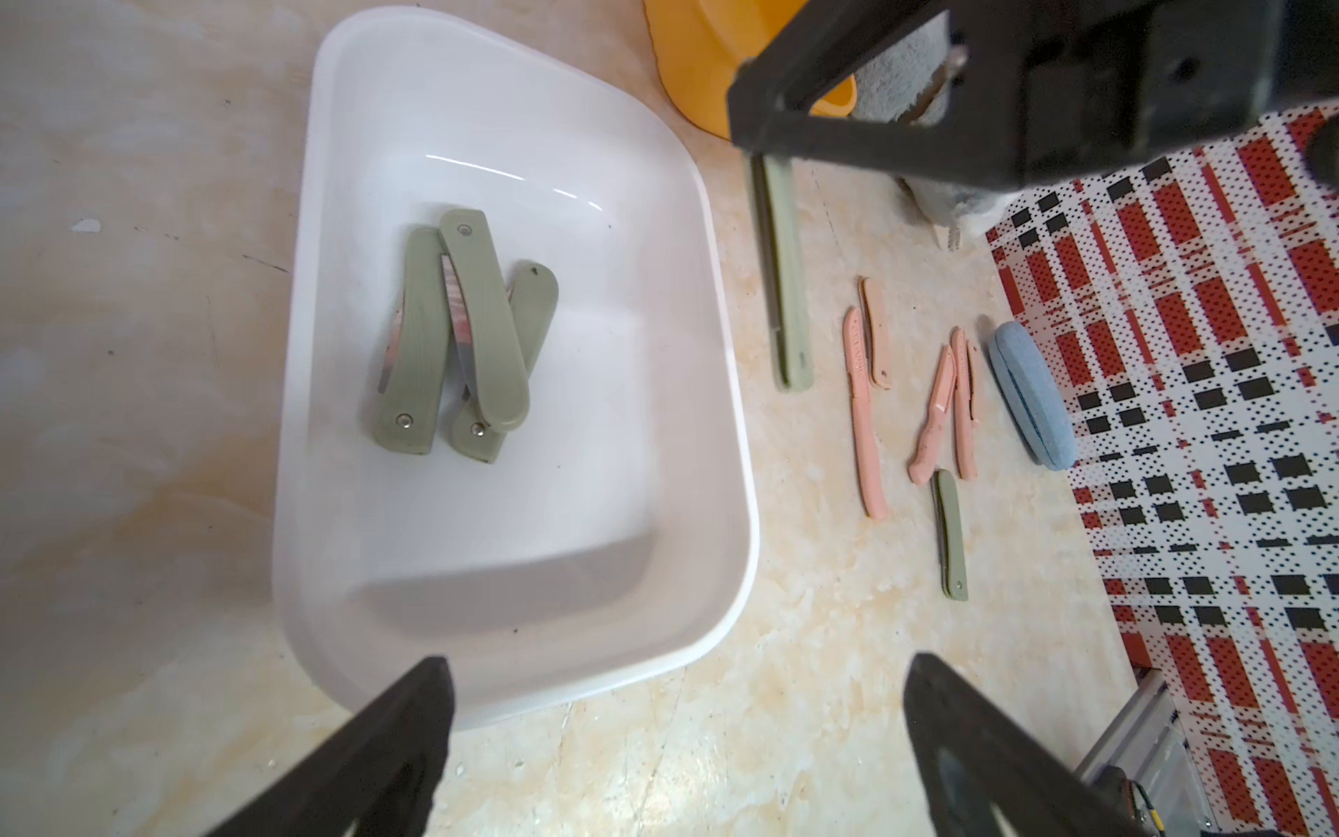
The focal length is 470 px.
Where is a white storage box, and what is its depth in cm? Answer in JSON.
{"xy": [580, 685], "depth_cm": 15.3}
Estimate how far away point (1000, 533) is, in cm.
44.6
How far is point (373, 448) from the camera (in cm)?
19.2
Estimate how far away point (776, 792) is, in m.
0.25
